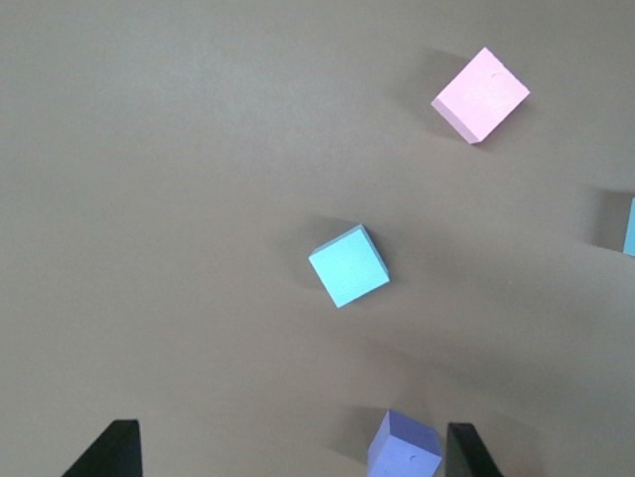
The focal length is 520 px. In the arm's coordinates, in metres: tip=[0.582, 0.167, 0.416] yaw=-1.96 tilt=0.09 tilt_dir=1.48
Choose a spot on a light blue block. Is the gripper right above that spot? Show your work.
Light blue block: pixel (350, 267)
Where the gripper would land: (347, 276)
Gap right in the image: about 0.003 m
Gap up in the image: about 0.010 m
Image right, in the arm's axes = (cos(yaw), sin(yaw)) = (cos(-1.96), sin(-1.96)) = (-0.379, -0.925)
Image up, in the arm's axes = (-sin(yaw), cos(yaw)) = (0.925, -0.379)
Move = gap right * image right + gap up * image up = 0.003 * (-0.379, -0.925) + 0.010 * (0.925, -0.379) = (0.008, -0.007) m
Goal = tip + move = (0.582, 0.167) + (0.008, -0.007) = (0.590, 0.160) m
Distance to move = sqrt(0.008^2 + (-0.007)^2) = 0.011 m
Lined up (within 0.02 m)? 0.011 < 0.02, so yes
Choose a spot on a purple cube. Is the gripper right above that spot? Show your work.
Purple cube: pixel (406, 445)
Where the gripper would land: (347, 276)
Gap right in the image: about 0.060 m
Gap up in the image: about -0.182 m
Image right, in the arm's axes = (cos(yaw), sin(yaw)) = (cos(-1.96), sin(-1.96)) = (-0.379, -0.925)
Image up, in the arm's axes = (-sin(yaw), cos(yaw)) = (0.925, -0.379)
Move = gap right * image right + gap up * image up = 0.060 * (-0.379, -0.925) + (-0.182) * (0.925, -0.379) = (-0.191, 0.013) m
Goal = tip + move = (0.582, 0.167) + (-0.191, 0.013) = (0.391, 0.180) m
Distance to move = sqrt((-0.191)^2 + 0.013^2) = 0.191 m
Lined up (within 0.02 m)? 0.191 >= 0.02, so no
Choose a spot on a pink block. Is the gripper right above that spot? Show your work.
Pink block: pixel (480, 97)
Where the gripper would land: (347, 276)
Gap right in the image: about 0.128 m
Gap up in the image: about 0.170 m
Image right, in the arm's axes = (cos(yaw), sin(yaw)) = (cos(-1.96), sin(-1.96)) = (-0.379, -0.925)
Image up, in the arm's axes = (-sin(yaw), cos(yaw)) = (0.925, -0.379)
Move = gap right * image right + gap up * image up = 0.128 * (-0.379, -0.925) + 0.170 * (0.925, -0.379) = (0.109, -0.183) m
Goal = tip + move = (0.582, 0.167) + (0.109, -0.183) = (0.691, -0.016) m
Distance to move = sqrt(0.109^2 + (-0.183)^2) = 0.213 m
Lined up (within 0.02 m)? 0.213 >= 0.02, so no
